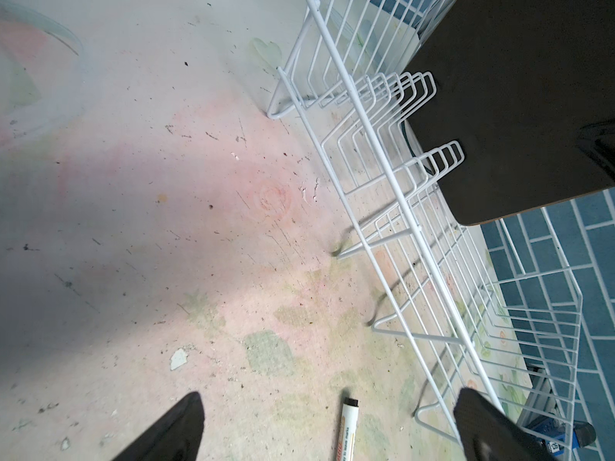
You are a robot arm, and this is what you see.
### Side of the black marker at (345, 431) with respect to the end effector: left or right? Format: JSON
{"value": "right"}

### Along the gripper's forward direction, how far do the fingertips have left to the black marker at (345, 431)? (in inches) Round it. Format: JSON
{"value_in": 3}

